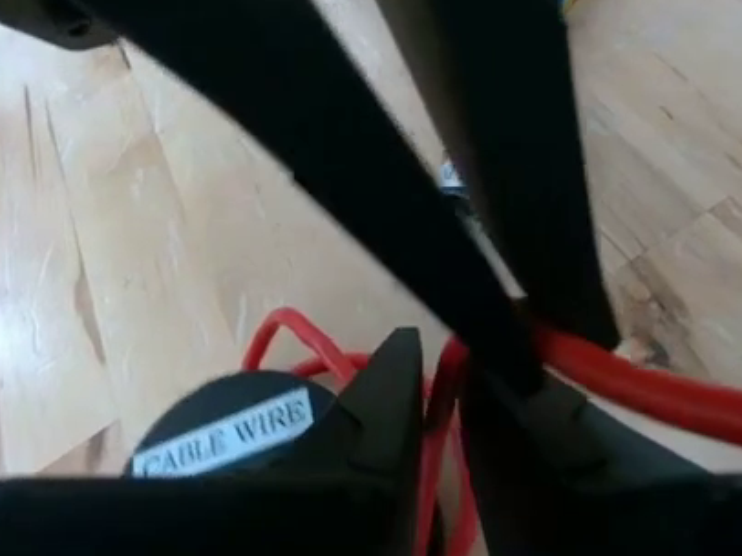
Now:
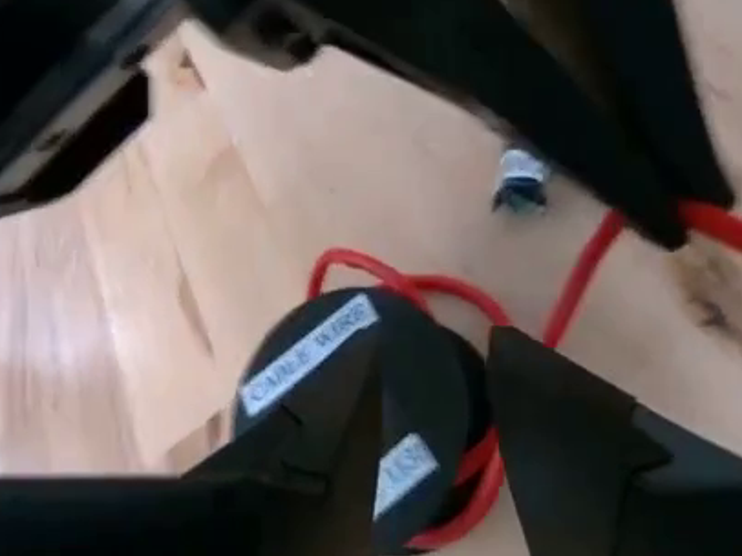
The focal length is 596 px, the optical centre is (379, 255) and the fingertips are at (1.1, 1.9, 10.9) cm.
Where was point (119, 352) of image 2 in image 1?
out of view
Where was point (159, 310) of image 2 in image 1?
[50, 306]
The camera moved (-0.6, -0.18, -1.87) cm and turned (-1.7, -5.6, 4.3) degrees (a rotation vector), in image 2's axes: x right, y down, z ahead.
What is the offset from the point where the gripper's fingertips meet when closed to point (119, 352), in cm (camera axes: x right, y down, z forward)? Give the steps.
Same point in image 1: out of view, so can't triangulate
Depth ≈ 24.3 cm
Right of the camera = (x − centre x) × depth / focal length = (119 − 379) × 24.3 / 596 = -10.6 cm
Down from the camera = (y − centre y) × depth / focal length = (352 − 255) × 24.3 / 596 = 4.0 cm
From the fingertips = (right, down, depth) − fingertips = (-10.6, 4.0, 24.3) − (1.1, 1.9, 10.9) = (-11.7, 2.1, 13.4) cm
Would the fingertips close on that exact spot? no
